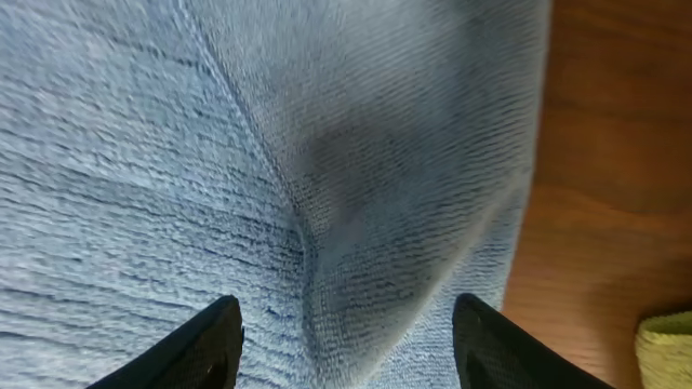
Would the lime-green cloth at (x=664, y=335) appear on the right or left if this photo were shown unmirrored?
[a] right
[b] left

a

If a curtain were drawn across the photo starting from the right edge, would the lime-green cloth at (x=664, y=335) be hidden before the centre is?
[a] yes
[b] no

a

